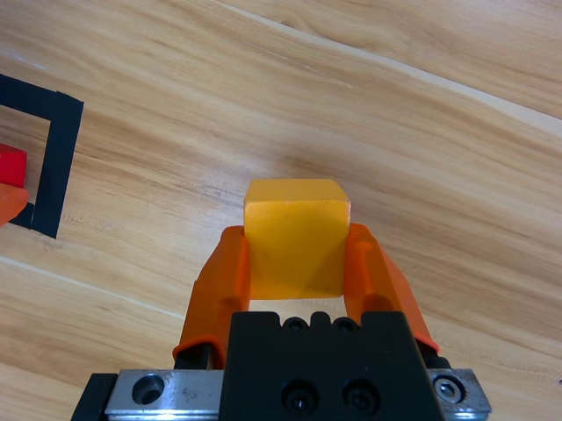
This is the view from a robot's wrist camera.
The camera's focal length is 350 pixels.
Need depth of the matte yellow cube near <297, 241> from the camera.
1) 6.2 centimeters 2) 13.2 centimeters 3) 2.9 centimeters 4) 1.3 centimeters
2)
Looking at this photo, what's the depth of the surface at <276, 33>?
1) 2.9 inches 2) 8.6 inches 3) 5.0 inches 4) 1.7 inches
2)
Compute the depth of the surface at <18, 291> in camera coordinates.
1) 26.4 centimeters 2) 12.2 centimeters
1)
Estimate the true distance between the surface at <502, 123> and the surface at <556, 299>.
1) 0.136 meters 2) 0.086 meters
1)
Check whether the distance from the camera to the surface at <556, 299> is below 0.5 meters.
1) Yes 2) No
1)
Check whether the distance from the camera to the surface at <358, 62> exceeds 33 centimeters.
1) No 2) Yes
1)
